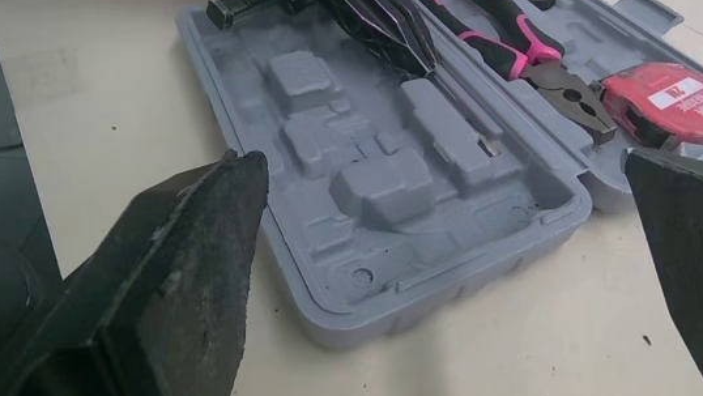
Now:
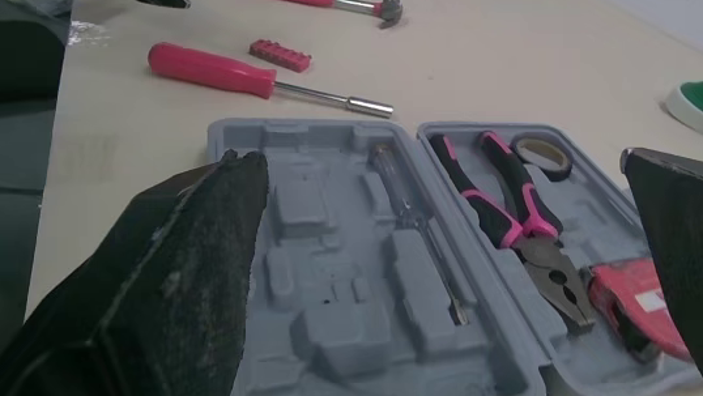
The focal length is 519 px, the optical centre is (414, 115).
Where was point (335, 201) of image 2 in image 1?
[333, 68]
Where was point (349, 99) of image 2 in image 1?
out of view
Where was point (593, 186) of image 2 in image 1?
[582, 7]
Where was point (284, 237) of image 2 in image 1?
[292, 111]
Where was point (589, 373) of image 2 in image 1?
[620, 173]
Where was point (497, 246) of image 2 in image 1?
[506, 78]
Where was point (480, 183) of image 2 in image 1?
[472, 24]
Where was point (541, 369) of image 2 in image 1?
[579, 177]
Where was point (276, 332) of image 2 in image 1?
[316, 198]
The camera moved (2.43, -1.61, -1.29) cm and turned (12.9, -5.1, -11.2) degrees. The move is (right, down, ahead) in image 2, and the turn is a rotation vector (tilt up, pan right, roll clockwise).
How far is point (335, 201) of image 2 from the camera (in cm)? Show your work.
Same point in image 1: (333, 68)
Lens distortion: small
Without the rotation = (333, 68) rotated by (-12.9, 5.1, 11.2) degrees = (379, 174)
Disparity in x = 379 - 335 = 44 px
Pixels from centre = 379 - 414 = -35 px
Depth = (focal length * move right - pixels from centre * move ahead) / disparity = (519 * 2.43 - (-35) * (-1.29)) / 44 = (1261.17 - 45.15) / 44 = 1216.02 / 44 = 27.6 cm
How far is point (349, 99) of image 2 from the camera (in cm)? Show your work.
Same point in image 1: out of view, so can't triangulate
Depth: about 37.9 cm
